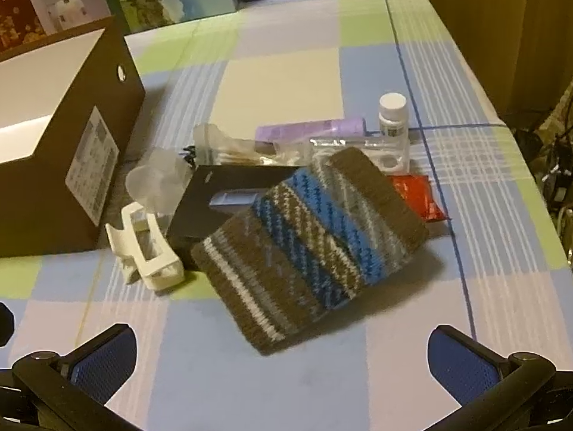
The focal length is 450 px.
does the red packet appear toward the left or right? Right.
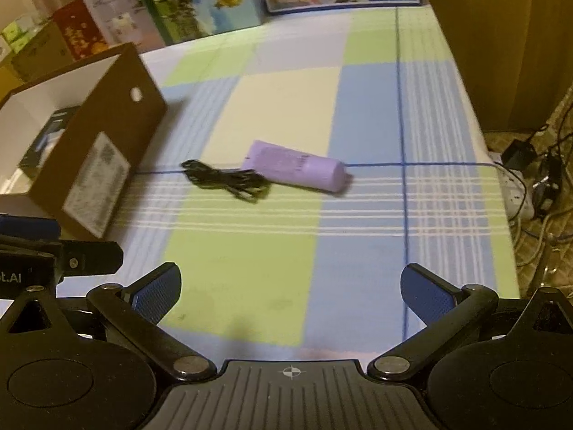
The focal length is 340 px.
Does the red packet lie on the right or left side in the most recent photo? Left.
